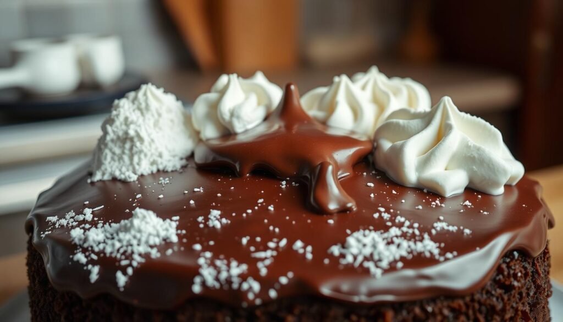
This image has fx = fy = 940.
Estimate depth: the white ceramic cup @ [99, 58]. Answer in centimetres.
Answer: approximately 117 cm
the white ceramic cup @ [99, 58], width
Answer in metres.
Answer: approximately 0.08 m
